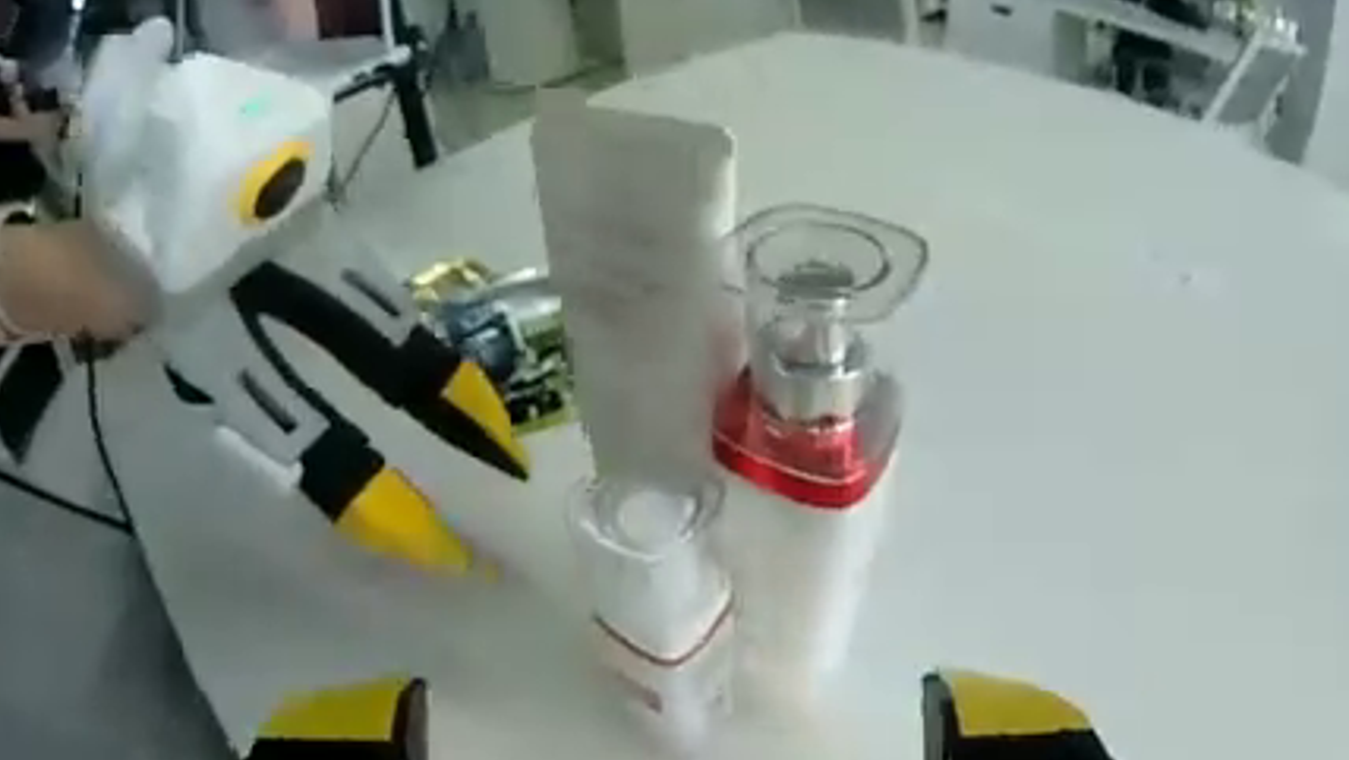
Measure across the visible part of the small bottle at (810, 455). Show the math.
Real size ≈ 3.9 cm
Edge pixels: (714, 441), (892, 468)
Size in pixels = √((892 − 714)² + (468 − 441)²) = 180 px
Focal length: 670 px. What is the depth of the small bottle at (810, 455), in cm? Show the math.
Distance = focal length × real size / size in pixels = 670 × 3.9 / 180 = 14.5 cm
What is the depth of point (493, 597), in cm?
26.1
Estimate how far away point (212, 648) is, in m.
0.238
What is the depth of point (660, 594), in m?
0.140
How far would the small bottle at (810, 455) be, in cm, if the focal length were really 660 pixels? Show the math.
Distance = focal length × real size / size in pixels = 660 × 3.9 / 180 = 14.3 cm
